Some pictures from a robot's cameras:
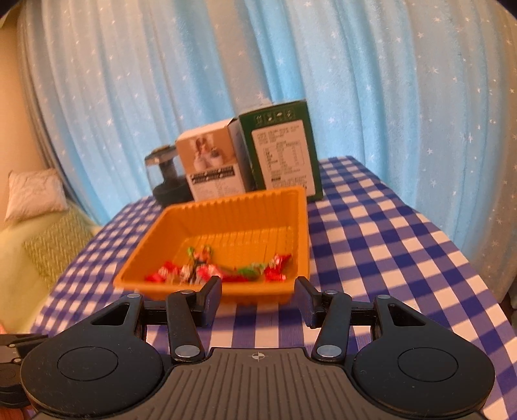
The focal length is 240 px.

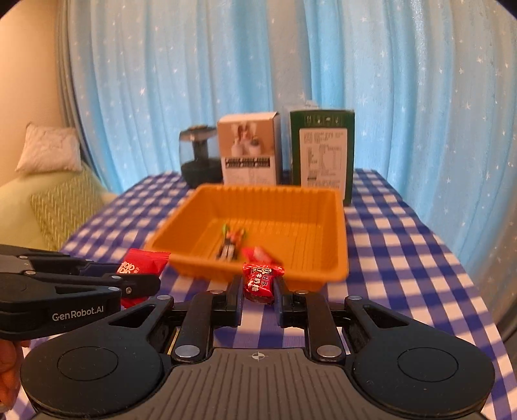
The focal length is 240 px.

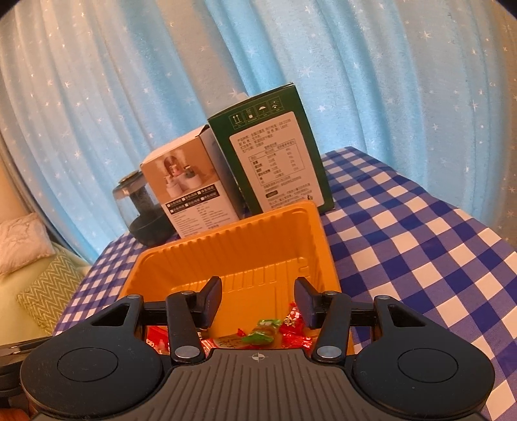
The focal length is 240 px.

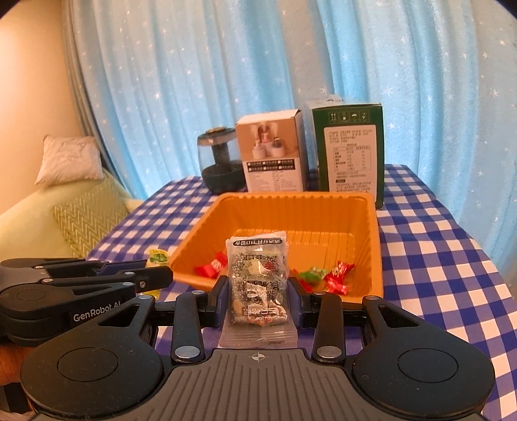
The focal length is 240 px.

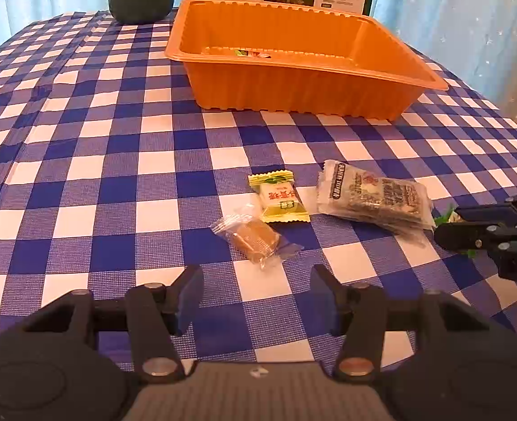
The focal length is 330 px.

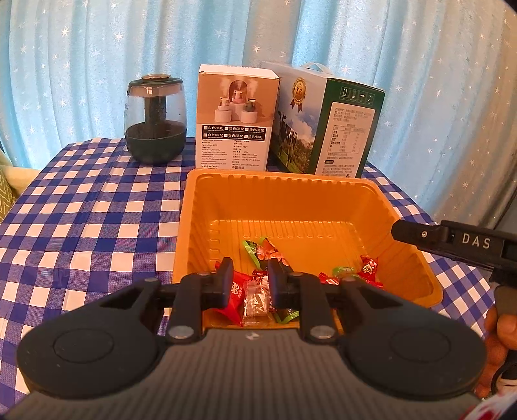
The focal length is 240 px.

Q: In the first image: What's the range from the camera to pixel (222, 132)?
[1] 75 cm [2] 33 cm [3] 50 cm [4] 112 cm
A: [3]
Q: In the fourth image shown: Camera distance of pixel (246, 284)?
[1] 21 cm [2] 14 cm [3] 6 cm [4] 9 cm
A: [2]
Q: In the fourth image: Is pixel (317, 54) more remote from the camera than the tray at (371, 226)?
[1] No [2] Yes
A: [2]
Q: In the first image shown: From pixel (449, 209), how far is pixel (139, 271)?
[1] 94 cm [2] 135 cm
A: [1]
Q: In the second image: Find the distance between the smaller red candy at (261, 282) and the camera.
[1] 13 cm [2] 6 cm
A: [1]
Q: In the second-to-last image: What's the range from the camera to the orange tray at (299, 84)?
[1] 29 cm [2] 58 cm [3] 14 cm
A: [1]
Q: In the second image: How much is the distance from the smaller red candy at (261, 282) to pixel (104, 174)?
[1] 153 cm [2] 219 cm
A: [1]
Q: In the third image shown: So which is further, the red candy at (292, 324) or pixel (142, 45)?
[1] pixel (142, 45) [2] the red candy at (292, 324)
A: [1]
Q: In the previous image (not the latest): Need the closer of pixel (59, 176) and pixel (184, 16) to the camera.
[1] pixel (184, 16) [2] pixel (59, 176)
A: [2]
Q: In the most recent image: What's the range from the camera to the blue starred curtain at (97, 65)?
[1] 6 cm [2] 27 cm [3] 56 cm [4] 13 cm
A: [3]
